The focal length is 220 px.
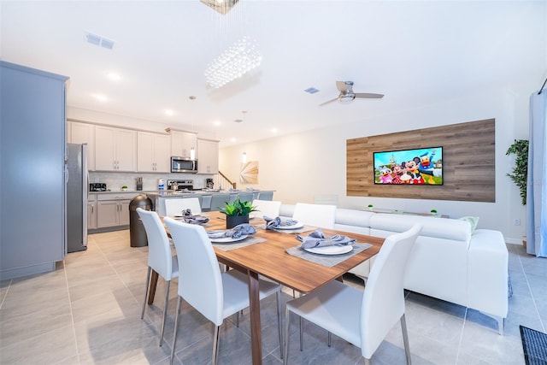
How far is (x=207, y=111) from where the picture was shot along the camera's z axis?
514 cm

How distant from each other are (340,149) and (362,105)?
160 centimetres

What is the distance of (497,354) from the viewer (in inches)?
57.6

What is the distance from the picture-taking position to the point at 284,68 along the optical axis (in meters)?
3.20

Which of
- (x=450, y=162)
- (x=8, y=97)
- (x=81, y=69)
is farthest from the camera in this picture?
(x=450, y=162)

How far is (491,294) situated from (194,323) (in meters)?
2.29

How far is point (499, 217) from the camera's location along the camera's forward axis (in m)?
3.98

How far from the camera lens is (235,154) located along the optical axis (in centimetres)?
944

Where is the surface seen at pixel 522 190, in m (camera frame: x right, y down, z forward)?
(4.04, 0.12, 3.65)

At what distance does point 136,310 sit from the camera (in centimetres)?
202

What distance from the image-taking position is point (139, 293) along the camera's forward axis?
7.59 ft

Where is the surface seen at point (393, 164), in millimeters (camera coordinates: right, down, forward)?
(2772, -414, 5191)

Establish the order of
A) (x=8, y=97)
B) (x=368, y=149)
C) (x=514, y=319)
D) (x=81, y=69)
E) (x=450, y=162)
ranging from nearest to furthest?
(x=514, y=319) < (x=8, y=97) < (x=81, y=69) < (x=450, y=162) < (x=368, y=149)

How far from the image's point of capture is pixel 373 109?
16.4 ft

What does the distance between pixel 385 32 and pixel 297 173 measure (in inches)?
195

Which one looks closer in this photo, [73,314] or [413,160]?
[73,314]

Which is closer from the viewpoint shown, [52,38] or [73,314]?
[73,314]

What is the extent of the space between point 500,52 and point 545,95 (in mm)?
1220

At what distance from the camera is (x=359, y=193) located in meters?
5.77

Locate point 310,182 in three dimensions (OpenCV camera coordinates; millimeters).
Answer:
(1131, 0, 6840)

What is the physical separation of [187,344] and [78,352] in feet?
2.34

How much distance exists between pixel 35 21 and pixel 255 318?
11.4ft

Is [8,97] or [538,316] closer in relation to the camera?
[538,316]
